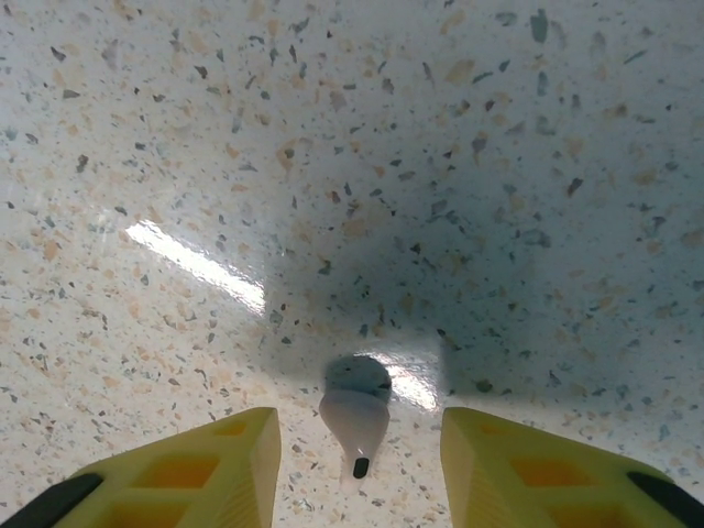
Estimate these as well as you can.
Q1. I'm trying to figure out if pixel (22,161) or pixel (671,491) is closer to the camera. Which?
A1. Pixel (671,491)

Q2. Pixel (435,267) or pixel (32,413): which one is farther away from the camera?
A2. Pixel (32,413)

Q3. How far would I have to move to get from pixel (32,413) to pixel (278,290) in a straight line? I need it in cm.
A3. 8.7 centimeters

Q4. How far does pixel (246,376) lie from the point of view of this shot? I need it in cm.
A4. 10.8 centimeters

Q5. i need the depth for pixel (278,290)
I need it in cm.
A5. 9.9 centimeters

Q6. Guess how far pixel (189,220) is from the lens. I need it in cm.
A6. 9.6 centimeters

